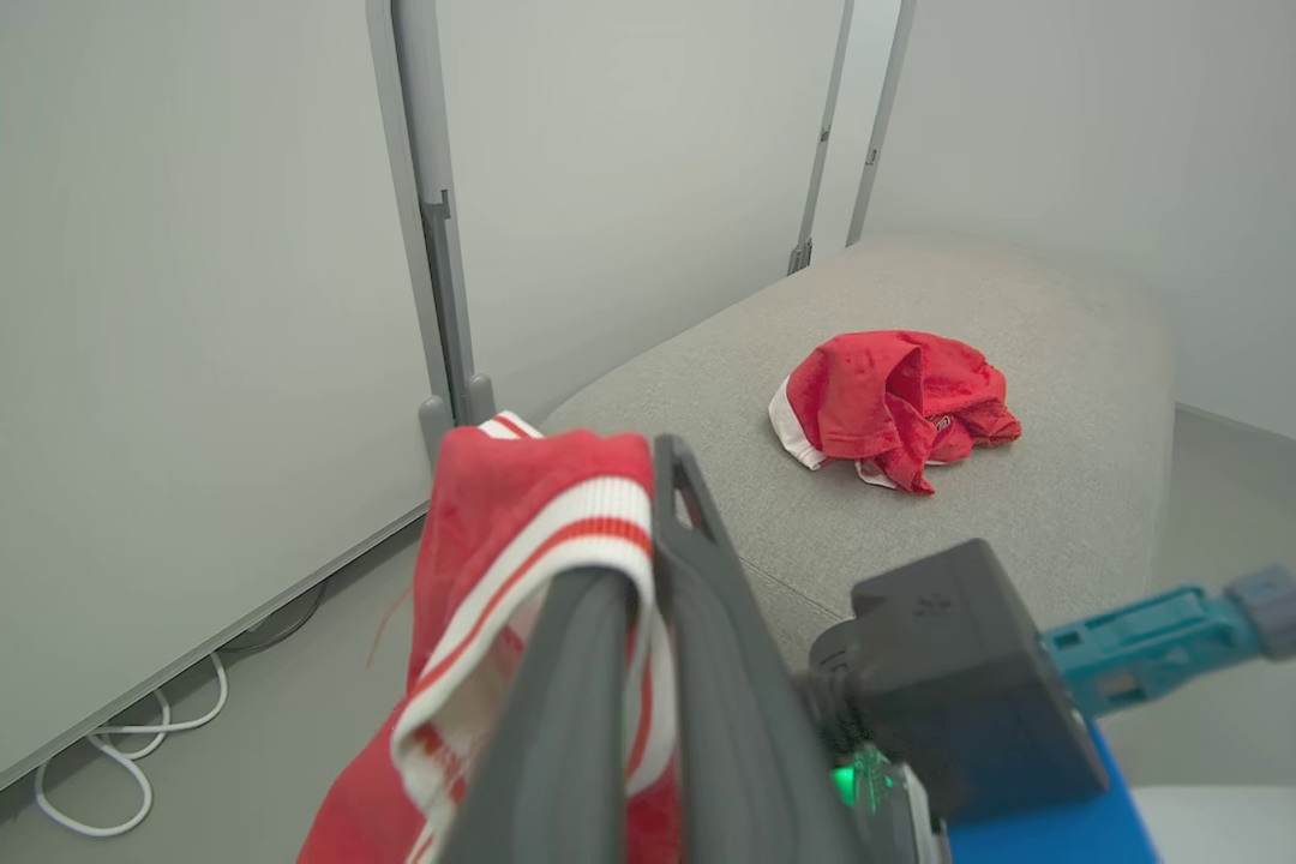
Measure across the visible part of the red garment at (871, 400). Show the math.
Real span ≈ 22.0 cm
Edges: (786, 380), (1017, 436)
Span in the image = √((1017 − 786)² + (436 − 380)²) = 238 px
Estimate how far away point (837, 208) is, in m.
1.500
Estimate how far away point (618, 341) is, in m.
1.103
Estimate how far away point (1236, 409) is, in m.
1.193
